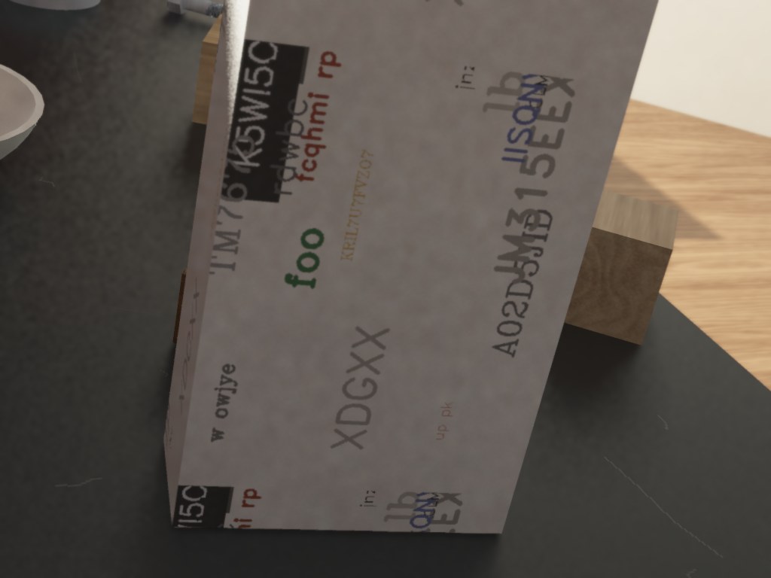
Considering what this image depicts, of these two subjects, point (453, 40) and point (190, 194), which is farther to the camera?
point (190, 194)

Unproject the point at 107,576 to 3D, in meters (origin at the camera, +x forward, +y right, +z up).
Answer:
(0.305, -0.065, -0.067)

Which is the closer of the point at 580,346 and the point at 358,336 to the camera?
the point at 358,336

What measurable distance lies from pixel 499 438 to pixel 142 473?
0.094m

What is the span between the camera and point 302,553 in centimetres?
32.5

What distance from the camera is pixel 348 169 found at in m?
0.285

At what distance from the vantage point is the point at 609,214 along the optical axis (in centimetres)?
45.9

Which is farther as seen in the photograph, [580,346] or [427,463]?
[580,346]

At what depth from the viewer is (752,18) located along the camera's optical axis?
9.425 feet

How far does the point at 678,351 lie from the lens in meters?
0.461

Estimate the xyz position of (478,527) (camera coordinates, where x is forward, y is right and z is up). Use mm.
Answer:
(344, 25, -63)

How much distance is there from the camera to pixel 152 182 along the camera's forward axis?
1.643ft

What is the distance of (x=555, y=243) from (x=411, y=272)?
1.37 inches

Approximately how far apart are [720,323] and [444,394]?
5.944 feet

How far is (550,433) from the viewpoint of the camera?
0.397 meters

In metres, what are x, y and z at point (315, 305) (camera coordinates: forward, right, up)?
(0.300, -0.016, -0.004)

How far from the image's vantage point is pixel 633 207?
470 millimetres

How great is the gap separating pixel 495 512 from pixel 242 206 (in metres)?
0.114

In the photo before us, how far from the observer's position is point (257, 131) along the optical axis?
276 millimetres

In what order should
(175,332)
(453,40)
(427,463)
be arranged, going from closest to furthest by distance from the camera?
(453,40), (427,463), (175,332)

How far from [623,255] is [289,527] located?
17.3 cm

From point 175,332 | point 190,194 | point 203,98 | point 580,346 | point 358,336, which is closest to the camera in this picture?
point 358,336

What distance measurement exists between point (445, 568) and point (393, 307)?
2.87 inches
